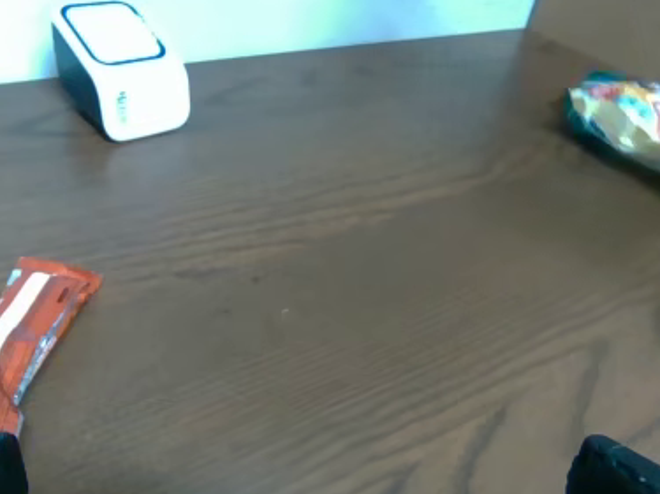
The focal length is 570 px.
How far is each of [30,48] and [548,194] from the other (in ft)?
1.76

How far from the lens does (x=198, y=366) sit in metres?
0.33

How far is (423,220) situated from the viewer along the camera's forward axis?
49.7 cm

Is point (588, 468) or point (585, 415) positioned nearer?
point (588, 468)

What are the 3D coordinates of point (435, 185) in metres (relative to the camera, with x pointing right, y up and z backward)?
(0.098, 0.057, -0.549)

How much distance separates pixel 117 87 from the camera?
475 millimetres

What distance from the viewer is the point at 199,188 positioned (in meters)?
0.47

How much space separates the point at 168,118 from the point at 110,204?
0.12 metres

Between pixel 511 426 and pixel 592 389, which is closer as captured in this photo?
pixel 511 426

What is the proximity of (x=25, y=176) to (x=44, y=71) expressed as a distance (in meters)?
0.19

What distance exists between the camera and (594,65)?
948 millimetres

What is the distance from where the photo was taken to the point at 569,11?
3.202 feet

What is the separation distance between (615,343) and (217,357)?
0.923 feet

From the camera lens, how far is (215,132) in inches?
21.78

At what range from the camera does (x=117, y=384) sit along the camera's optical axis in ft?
1.01

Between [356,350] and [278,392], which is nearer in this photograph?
[278,392]

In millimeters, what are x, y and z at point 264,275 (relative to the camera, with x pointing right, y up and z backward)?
(-47, -20, -403)
